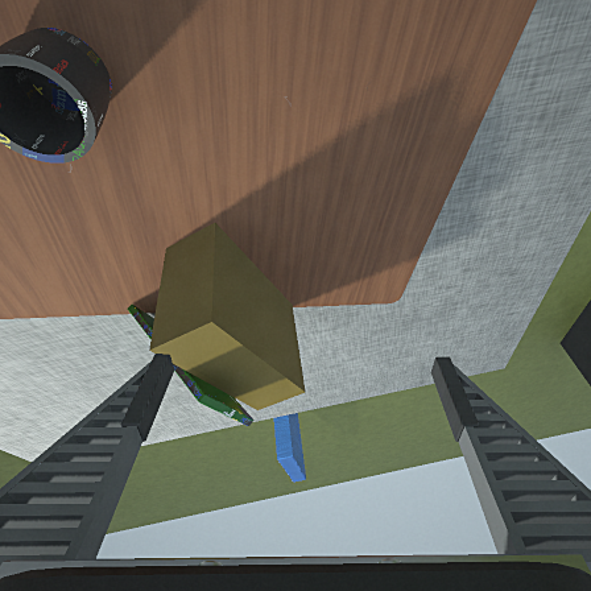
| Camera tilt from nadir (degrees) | 50 deg |
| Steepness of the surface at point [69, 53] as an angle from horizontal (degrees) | 88 deg |
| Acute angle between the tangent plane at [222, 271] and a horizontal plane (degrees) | 90 deg |
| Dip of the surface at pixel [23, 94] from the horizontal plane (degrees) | 86 deg |
